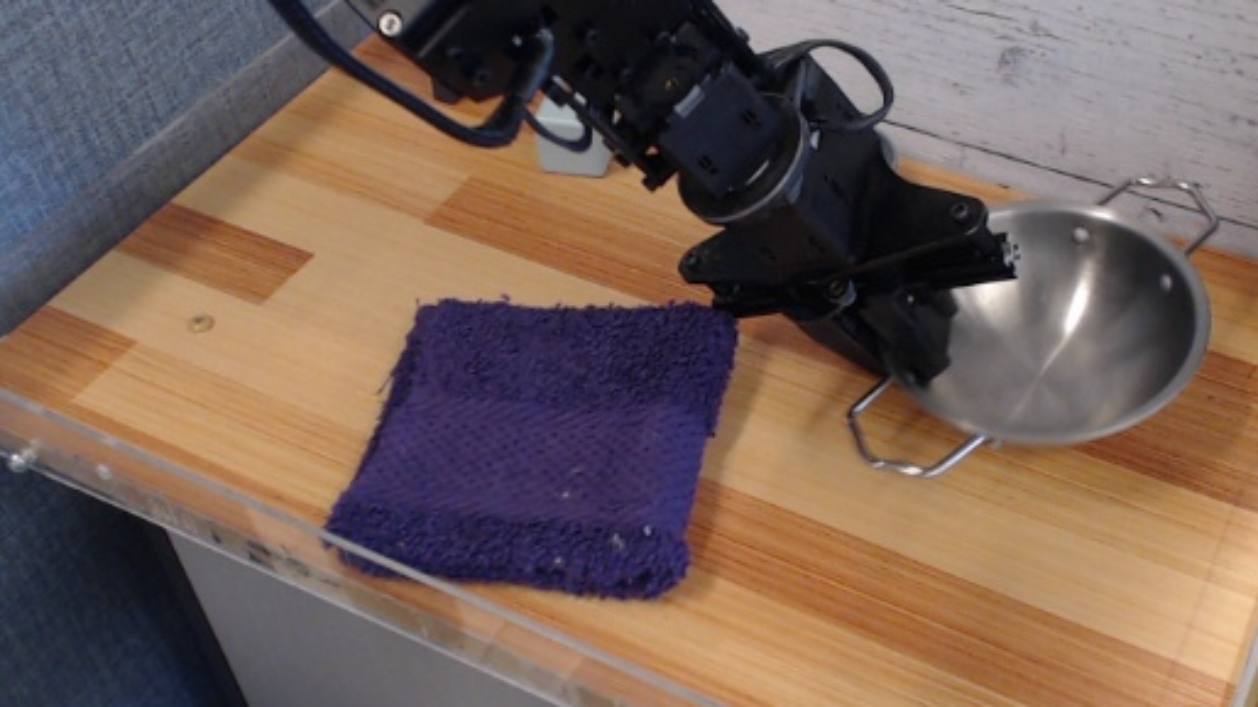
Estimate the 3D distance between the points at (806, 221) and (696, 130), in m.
0.045
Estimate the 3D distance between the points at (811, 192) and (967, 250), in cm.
5.3
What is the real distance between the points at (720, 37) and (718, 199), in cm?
4.2
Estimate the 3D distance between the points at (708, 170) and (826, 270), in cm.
5.8
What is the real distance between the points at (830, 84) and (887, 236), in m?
0.045
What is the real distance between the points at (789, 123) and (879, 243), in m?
0.047
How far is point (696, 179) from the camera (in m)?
0.384
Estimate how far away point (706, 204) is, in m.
0.398
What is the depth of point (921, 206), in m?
0.418
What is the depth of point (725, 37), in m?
0.384
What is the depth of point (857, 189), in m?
0.424
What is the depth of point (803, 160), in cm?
39.0
